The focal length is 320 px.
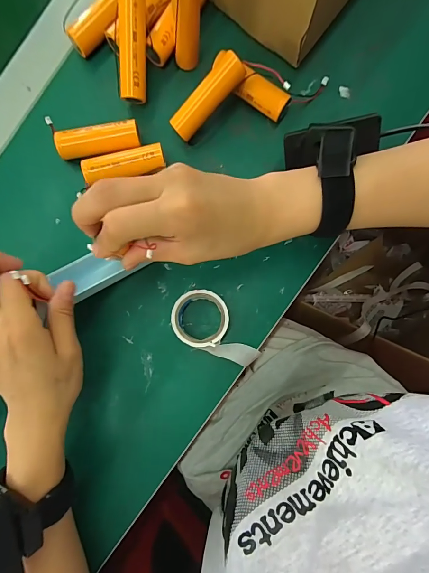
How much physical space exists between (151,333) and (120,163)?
0.492ft

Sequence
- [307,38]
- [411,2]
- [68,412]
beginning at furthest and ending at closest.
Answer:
[411,2]
[307,38]
[68,412]

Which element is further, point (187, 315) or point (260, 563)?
point (187, 315)

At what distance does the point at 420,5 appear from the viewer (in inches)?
13.07

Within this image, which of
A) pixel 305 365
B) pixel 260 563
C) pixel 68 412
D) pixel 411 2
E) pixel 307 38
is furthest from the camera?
pixel 305 365

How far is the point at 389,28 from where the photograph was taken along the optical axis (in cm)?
33.0

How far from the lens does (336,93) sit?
32.2cm

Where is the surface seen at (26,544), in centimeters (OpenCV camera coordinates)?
(-12.8, 17.6, 19.6)

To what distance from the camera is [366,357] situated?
1.562 feet

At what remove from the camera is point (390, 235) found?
3.260 feet

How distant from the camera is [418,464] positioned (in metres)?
0.168

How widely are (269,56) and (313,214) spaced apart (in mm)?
185

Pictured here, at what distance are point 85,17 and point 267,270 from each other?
266mm

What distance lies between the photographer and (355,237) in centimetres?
88.3

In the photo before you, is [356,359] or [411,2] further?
[356,359]

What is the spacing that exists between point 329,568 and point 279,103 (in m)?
0.345

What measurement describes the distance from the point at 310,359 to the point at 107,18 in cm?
42.8

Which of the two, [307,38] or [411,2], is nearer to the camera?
[307,38]

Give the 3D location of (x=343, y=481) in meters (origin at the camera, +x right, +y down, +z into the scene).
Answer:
(0.091, 0.138, 0.209)

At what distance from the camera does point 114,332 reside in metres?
0.297

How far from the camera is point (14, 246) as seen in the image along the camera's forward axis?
0.319 m

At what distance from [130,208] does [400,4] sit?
336 mm

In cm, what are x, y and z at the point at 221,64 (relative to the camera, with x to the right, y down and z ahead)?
(0.6, -17.4, 28.6)
